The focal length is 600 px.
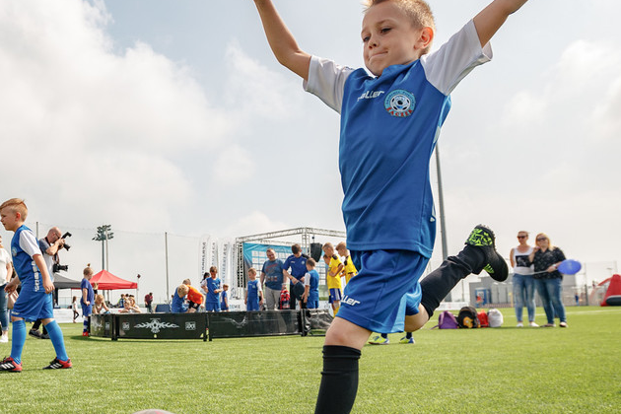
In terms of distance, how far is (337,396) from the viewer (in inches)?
87.7

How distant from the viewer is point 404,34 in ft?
8.94

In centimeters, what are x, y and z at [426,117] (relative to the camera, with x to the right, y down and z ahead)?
(46, -35, 249)

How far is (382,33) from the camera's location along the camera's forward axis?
2722mm

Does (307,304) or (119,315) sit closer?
(119,315)

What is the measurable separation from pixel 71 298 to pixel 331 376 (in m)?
29.5

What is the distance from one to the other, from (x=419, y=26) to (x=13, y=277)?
1055 cm

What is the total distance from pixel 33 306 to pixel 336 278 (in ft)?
24.2

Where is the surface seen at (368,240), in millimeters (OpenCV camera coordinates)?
(227, 136, 2461)

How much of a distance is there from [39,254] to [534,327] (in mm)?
10860

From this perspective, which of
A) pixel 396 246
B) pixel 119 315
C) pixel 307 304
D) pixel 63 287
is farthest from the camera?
pixel 63 287

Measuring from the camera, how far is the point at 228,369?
6.16 meters

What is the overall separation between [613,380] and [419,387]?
4.78 feet

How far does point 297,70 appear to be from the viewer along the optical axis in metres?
2.91

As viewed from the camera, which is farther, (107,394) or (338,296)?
(338,296)

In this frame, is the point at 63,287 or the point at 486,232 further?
the point at 63,287

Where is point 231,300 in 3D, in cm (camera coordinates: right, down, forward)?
(-415, 485, 3082)

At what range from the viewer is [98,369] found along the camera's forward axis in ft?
20.8

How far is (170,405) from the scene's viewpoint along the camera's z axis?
3938 millimetres

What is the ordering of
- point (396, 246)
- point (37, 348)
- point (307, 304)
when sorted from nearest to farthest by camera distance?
point (396, 246) → point (37, 348) → point (307, 304)

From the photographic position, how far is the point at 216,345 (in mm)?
10038

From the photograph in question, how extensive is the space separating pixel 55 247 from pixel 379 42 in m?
10.1

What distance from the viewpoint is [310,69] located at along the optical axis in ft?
9.41
